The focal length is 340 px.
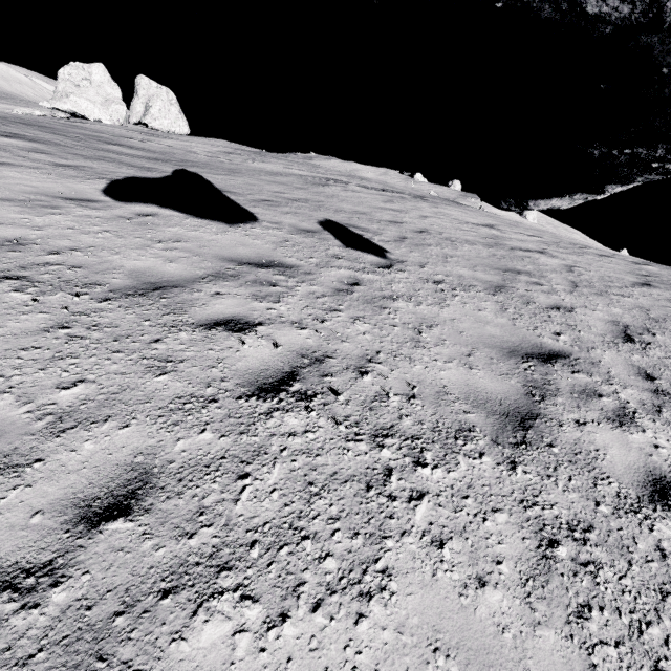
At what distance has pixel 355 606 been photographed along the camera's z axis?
162 cm

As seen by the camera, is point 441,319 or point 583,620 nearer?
point 583,620

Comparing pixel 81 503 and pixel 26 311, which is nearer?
pixel 81 503

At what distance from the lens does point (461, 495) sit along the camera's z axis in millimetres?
2279

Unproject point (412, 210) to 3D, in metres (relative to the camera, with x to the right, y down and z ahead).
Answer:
(3.01, -4.89, 13.09)

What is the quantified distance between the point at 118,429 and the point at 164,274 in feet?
8.59

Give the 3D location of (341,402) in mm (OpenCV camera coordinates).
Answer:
(49, 567, 2859)

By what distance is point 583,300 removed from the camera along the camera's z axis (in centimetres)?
684

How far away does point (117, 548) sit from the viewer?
5.39 feet

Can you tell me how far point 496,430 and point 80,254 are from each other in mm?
5226

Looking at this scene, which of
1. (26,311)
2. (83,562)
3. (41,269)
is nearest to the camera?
(83,562)

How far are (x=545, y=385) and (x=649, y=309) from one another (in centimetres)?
562

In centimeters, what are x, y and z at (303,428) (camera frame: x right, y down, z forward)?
(-24, 70, 253)

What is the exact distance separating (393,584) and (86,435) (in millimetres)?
2033

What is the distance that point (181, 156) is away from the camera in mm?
14500

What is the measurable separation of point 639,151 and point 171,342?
3.29m

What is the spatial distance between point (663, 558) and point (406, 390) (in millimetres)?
1981

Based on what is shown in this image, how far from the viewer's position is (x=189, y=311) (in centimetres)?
363

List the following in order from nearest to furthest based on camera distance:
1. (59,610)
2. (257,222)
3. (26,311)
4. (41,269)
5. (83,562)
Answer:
(59,610), (83,562), (26,311), (41,269), (257,222)

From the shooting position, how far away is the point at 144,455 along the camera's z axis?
2094 mm

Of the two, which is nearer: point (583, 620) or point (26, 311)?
point (583, 620)

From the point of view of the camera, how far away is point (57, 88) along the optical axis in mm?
34312

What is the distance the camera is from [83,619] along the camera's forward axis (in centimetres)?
141
